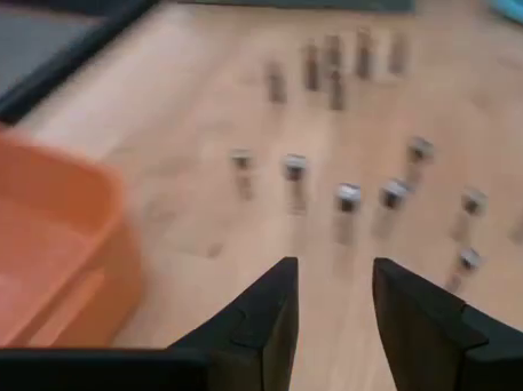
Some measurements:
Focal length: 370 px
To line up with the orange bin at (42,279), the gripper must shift left.
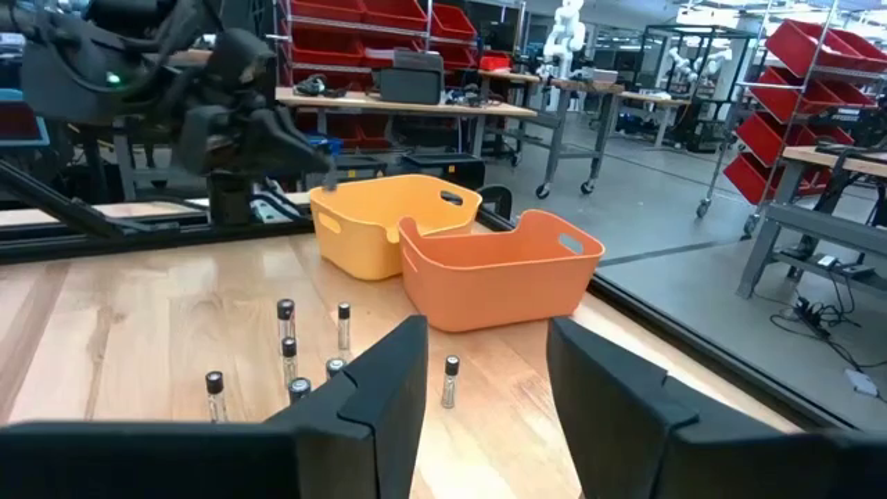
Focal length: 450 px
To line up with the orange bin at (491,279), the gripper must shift right.
